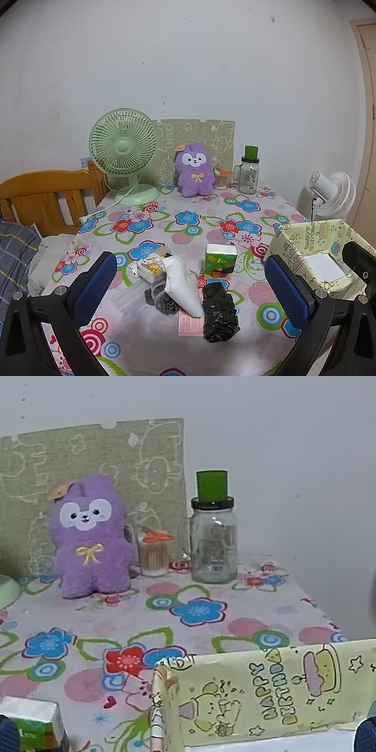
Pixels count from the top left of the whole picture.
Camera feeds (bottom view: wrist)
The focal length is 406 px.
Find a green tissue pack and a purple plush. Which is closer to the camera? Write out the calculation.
Green tissue pack: pixel (36, 732), depth ≈ 29.2 cm
Purple plush: pixel (93, 538), depth ≈ 66.4 cm
Compare the depths: 29.2 < 66.4
Closer: green tissue pack
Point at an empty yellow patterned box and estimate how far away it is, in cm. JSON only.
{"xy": [311, 680], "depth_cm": 31.5}
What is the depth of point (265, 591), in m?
0.663
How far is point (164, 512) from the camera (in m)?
0.787
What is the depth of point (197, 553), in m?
0.694
